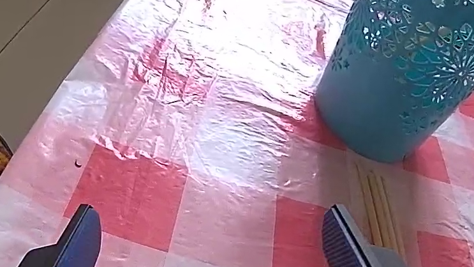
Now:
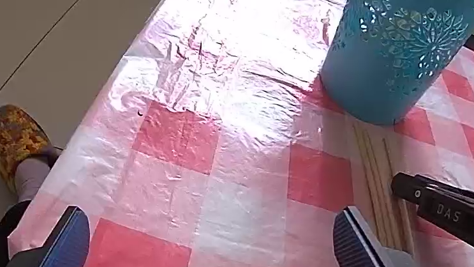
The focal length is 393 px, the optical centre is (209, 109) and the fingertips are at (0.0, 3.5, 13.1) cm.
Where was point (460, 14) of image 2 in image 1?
out of view
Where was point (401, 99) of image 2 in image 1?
[416, 134]
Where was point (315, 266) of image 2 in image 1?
out of view
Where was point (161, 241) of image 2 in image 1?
out of view
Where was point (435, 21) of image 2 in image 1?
[469, 40]
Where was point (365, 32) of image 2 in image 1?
[377, 51]
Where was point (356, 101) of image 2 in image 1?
[360, 134]
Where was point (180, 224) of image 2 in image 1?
out of view
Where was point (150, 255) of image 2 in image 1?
out of view
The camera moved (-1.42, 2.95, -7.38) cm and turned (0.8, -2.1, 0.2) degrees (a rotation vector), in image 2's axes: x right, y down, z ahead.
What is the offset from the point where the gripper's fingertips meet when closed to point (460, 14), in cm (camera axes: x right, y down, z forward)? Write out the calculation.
Match in image 1: out of view, so can't triangulate
Depth by eye ≈ 25.1 cm
Right of the camera ≈ 19.4 cm
Down from the camera ≈ -7.3 cm
Offset = (right, down, depth) - fingertips = (19.4, -7.3, 25.1) - (0.0, 3.5, 13.1) = (19.4, -10.8, 12.0) cm
Between the fingers? no
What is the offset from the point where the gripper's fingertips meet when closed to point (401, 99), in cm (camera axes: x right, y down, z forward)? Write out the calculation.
Match in image 1: (416, 134)
Lens distortion: too large to triangulate
Depth by eye ≈ 32.5 cm
Right of the camera ≈ 17.4 cm
Down from the camera ≈ -0.8 cm
Offset = (right, down, depth) - fingertips = (17.4, -0.8, 32.5) - (0.0, 3.5, 13.1) = (17.4, -4.3, 19.4) cm
Between the fingers? no
